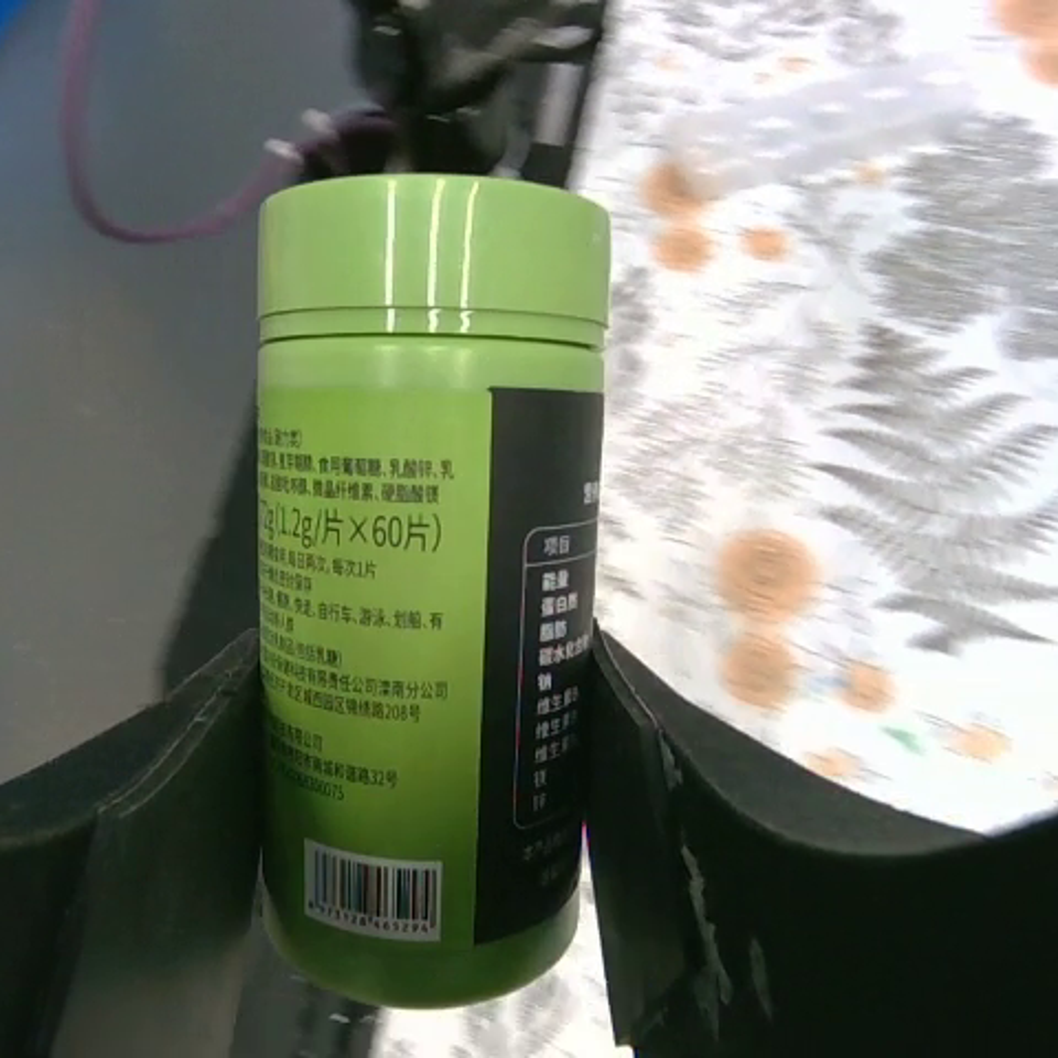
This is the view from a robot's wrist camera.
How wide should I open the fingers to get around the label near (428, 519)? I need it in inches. 1.7 inches
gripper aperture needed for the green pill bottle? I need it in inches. 1.8 inches
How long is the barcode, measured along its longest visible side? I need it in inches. 0.7 inches
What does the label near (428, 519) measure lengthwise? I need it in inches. 2.8 inches
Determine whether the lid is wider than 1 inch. Nope
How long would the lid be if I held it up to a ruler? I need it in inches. 1.8 inches
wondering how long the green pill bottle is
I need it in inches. 4.1 inches
